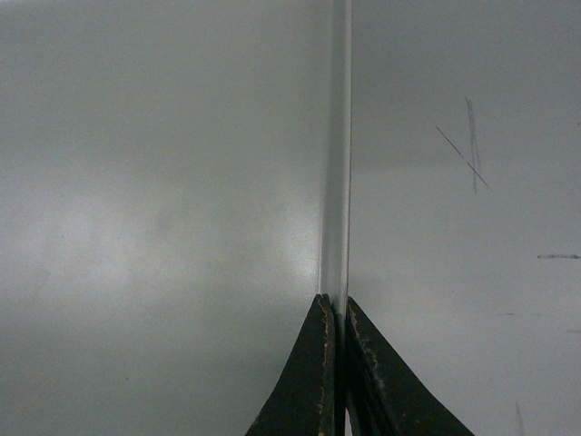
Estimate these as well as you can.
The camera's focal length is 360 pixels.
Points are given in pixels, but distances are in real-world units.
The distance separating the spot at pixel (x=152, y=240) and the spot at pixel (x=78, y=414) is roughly 6.0 cm.
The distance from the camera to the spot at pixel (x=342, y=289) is 9.7 cm.
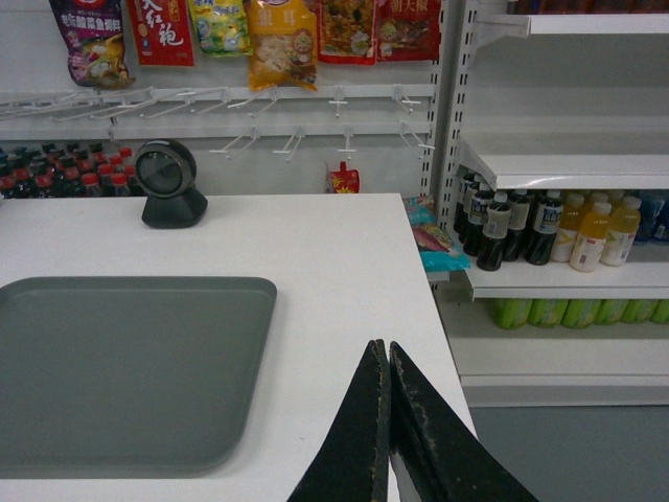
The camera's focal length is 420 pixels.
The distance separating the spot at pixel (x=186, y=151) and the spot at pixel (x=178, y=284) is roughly 24.1 cm.
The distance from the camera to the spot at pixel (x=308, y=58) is 100.9 cm.
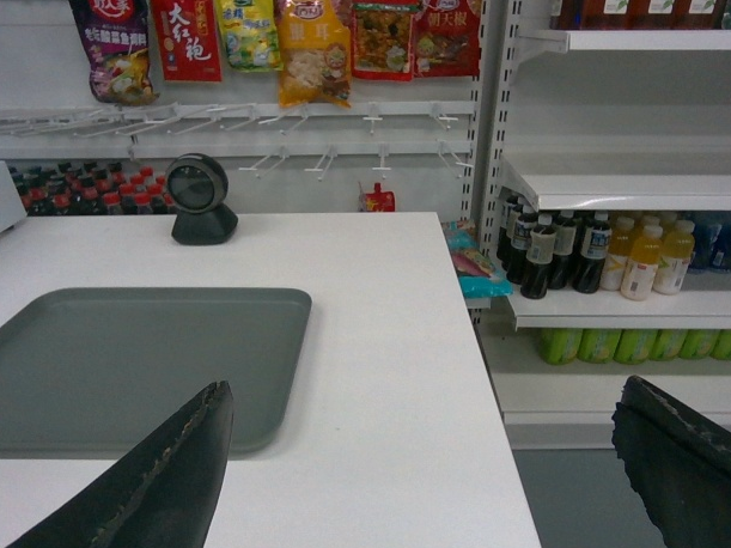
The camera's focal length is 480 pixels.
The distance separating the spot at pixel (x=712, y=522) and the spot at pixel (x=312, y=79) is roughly 116.6 cm.
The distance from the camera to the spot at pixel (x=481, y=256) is 114.1 cm.
